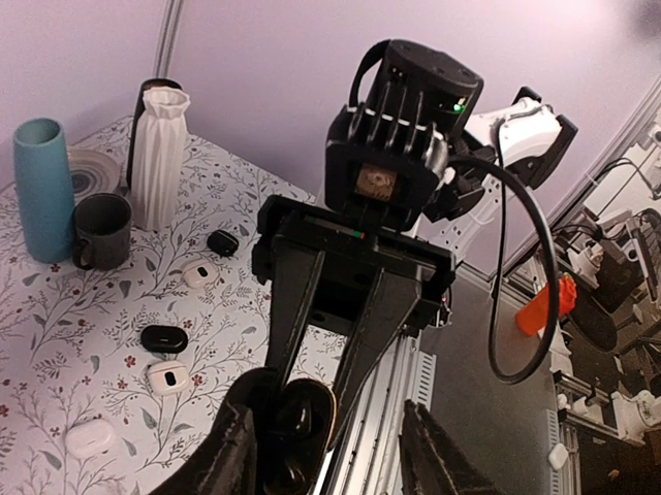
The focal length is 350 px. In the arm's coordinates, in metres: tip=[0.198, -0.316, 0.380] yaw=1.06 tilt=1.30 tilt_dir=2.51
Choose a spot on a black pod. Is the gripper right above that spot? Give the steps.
Black pod: at (163, 339)
Going straight down, the gripper lands at: (301, 439)
Gap right in the image ~ -0.095 m
Gap up in the image ~ 0.191 m
Image right, in the arm's axes = (cos(yaw), sin(yaw)) = (cos(1.06), sin(1.06)) = (0.489, 0.872)
Image up, in the arm's axes = (-sin(yaw), cos(yaw)) = (-0.872, 0.489)
Move = gap right * image right + gap up * image up = -0.095 * (0.489, 0.872) + 0.191 * (-0.872, 0.489) = (-0.213, 0.011) m
New position = tip + move = (0.198, -0.316) + (-0.213, 0.011) = (-0.015, -0.305) m
Length of the move = sqrt((-0.213)**2 + 0.011**2) = 0.213 m
Lined up (within 0.02 m)? 0.213 >= 0.02, so no
